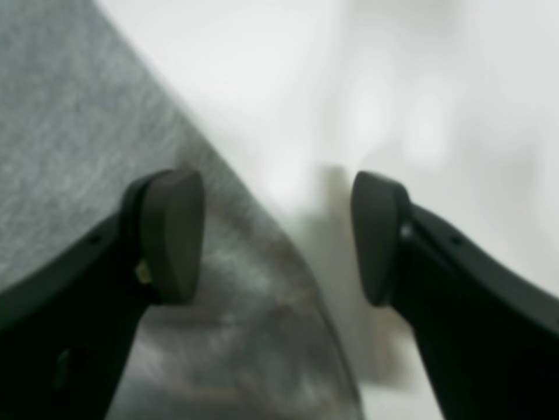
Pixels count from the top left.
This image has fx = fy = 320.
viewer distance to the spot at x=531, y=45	110mm.
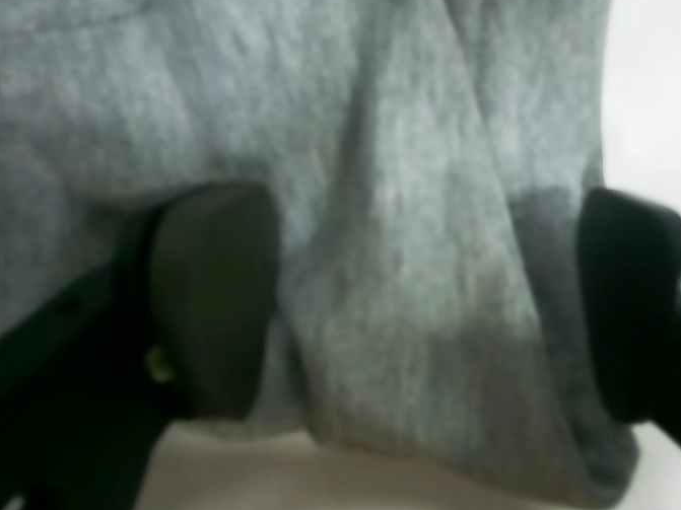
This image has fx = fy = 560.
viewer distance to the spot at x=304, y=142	101mm.
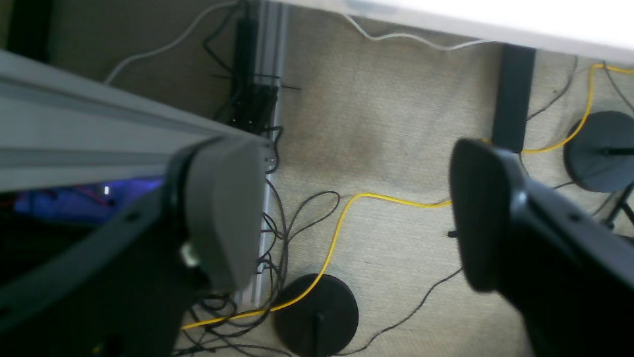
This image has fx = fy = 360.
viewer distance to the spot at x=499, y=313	958mm.
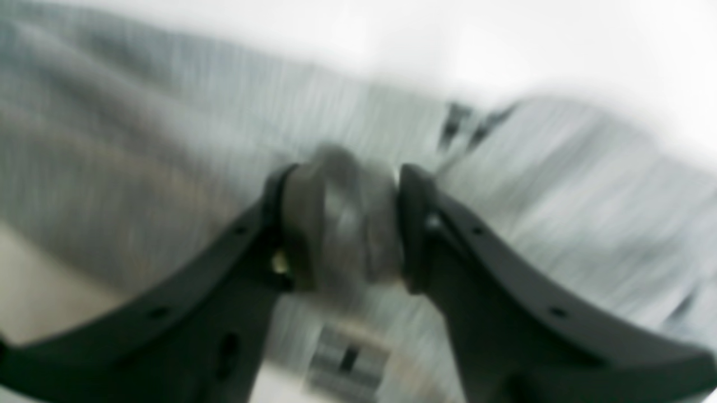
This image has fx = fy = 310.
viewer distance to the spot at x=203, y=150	125mm.
